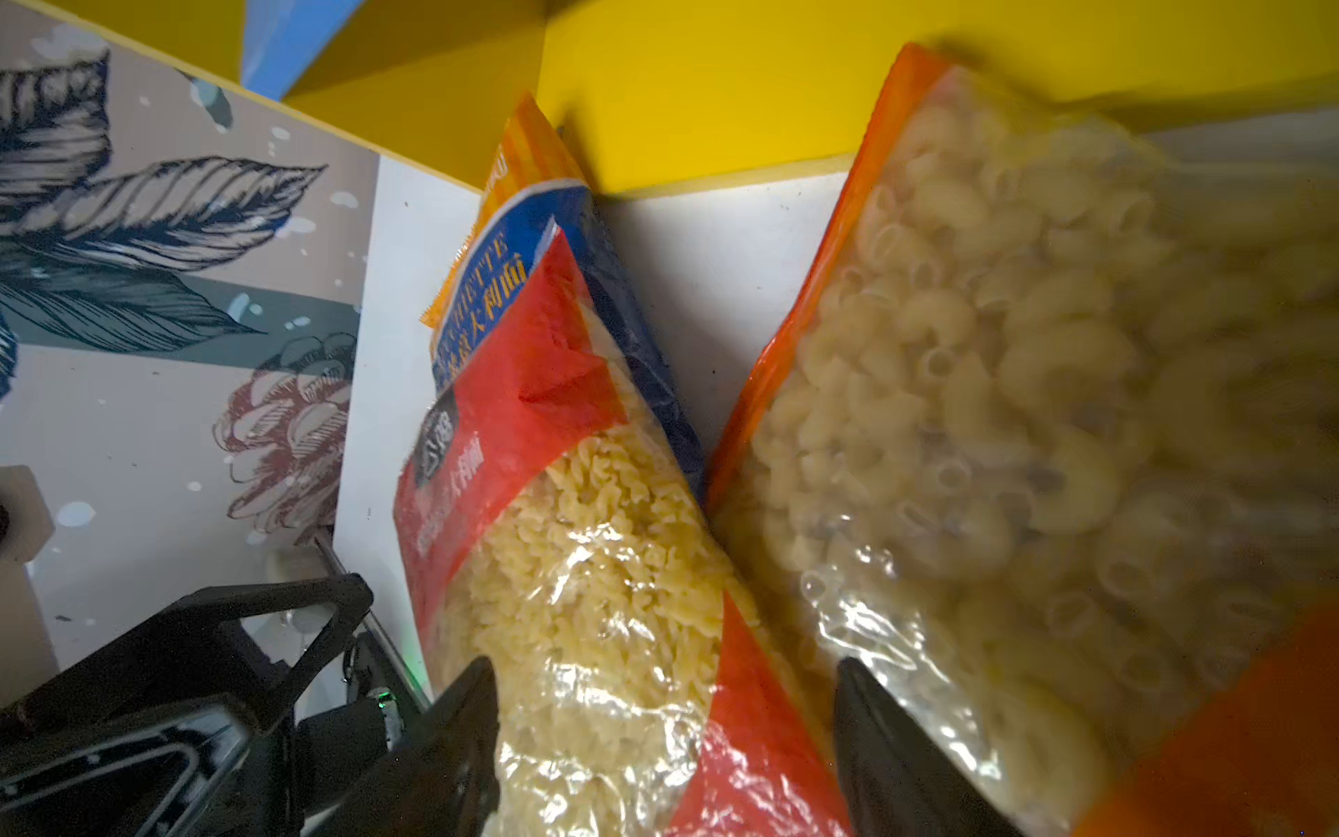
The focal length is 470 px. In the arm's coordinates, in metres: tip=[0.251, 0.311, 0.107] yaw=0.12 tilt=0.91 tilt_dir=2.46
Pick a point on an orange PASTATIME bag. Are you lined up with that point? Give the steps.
Orange PASTATIME bag: pixel (1025, 472)
Going straight down, the gripper lands at: (766, 630)
Gap right in the picture ≈ 0.058 m
Gap up in the picture ≈ 0.037 m
Picture right, in the arm's axes = (cos(yaw), sin(yaw)) = (cos(0.12), sin(0.12)) = (0.993, 0.120)
Picture up, in the arm's axes = (-sin(yaw), cos(yaw)) = (-0.120, 0.993)
Move = gap right × picture right + gap up × picture up = 0.058 × (0.993, 0.120) + 0.037 × (-0.120, 0.993) = (0.053, 0.044) m
New position = tip + move = (0.251, 0.311) + (0.053, 0.044) = (0.304, 0.355) m
Distance to move = √(0.053² + 0.044²) = 0.069 m
Lined up (within 0.02 m)? 0.069 ≥ 0.02, so no
